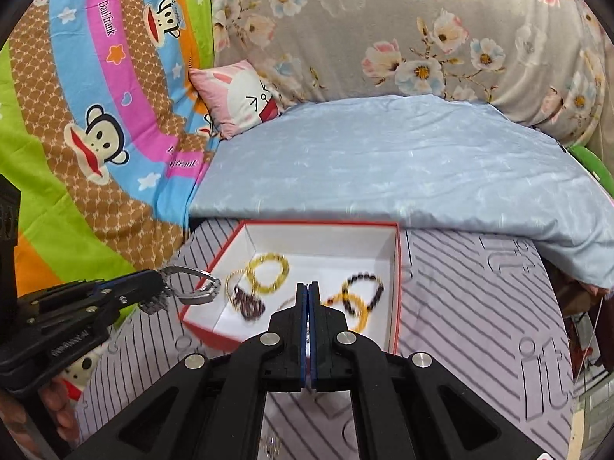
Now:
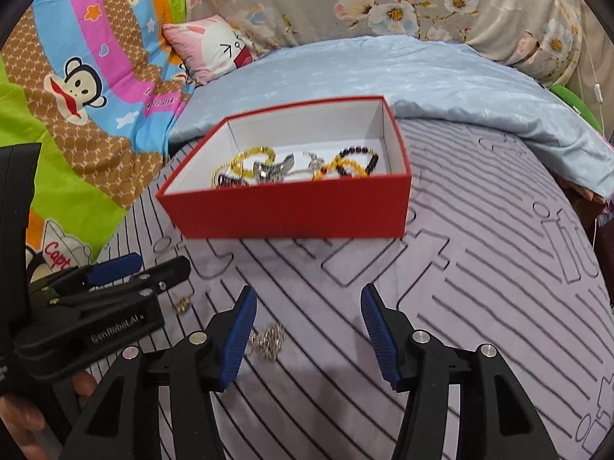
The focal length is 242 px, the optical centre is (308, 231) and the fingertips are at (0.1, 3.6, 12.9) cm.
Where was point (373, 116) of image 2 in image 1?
[385, 241]
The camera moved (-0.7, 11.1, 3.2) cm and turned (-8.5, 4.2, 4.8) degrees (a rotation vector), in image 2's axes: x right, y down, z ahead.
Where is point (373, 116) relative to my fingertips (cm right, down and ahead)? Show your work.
Match in image 1: (385, 241)
Lens distortion: too large to triangulate
Estimated depth: about 28.5 cm
Right of the camera: about 8.6 cm
Down from the camera: about -15.3 cm
Offset = (right, down, depth) - fingertips = (8.6, -15.3, 28.5) - (0.1, 3.6, 12.9) = (8.5, -18.9, 15.6) cm
Between the fingers? no
